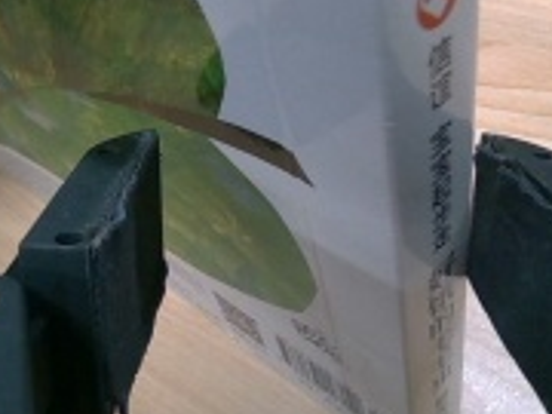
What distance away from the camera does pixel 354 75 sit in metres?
0.069

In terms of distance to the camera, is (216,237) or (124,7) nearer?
(124,7)

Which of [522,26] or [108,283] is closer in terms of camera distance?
[108,283]

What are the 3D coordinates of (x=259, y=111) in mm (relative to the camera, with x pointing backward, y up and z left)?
(-85, 12, 2)

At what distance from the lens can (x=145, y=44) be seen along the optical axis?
95 millimetres

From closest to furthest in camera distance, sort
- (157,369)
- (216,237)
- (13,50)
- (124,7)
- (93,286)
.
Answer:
1. (93,286)
2. (124,7)
3. (216,237)
4. (13,50)
5. (157,369)

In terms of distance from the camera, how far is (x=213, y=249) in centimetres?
14.0

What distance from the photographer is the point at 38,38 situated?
132 mm

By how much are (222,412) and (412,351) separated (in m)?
0.078

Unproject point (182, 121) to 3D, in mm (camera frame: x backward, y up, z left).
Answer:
(-102, 13, 14)

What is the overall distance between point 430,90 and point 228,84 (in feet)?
0.087

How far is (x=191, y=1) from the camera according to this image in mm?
80

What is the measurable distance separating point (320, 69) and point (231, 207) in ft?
0.148

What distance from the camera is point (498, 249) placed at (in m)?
0.090

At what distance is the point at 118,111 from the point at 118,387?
0.064m

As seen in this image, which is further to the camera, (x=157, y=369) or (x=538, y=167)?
(x=157, y=369)

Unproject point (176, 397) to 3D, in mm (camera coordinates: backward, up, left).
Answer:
(-169, -47, 25)

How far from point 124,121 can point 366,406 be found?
2.88 inches

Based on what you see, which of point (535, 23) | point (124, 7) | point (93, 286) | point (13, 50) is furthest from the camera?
point (535, 23)

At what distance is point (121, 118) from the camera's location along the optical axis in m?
0.127

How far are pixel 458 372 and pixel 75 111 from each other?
98 mm

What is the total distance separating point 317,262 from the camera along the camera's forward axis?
0.100 metres

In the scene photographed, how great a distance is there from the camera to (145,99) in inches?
4.28
